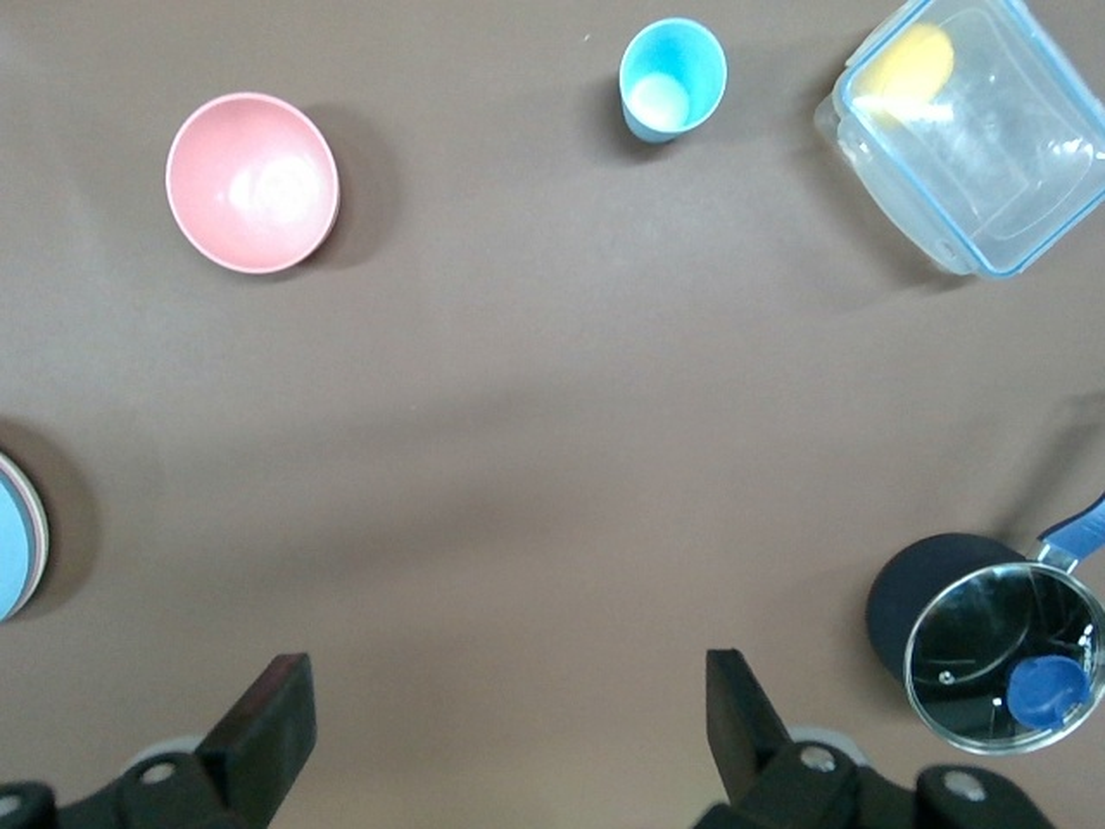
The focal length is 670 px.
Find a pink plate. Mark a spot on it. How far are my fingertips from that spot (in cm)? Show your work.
Where the fingertips would meet: pixel (512, 660), depth: about 16.4 cm
Pink plate: pixel (251, 173), depth: about 54.9 cm
Ahead = object depth - fingertip depth = 54.9 - 16.4 = 38.5 cm
Right of the fingertips: about -24.2 cm
Down from the fingertips: about -26.1 cm
Total distance = sqrt(ahead^2 + right^2 + down^2) = sqrt(38.5^2 + (-24.2)^2 + (-26.1)^2) = 52.4 cm
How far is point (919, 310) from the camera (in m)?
0.575
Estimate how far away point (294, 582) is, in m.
0.631
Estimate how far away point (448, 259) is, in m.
0.576
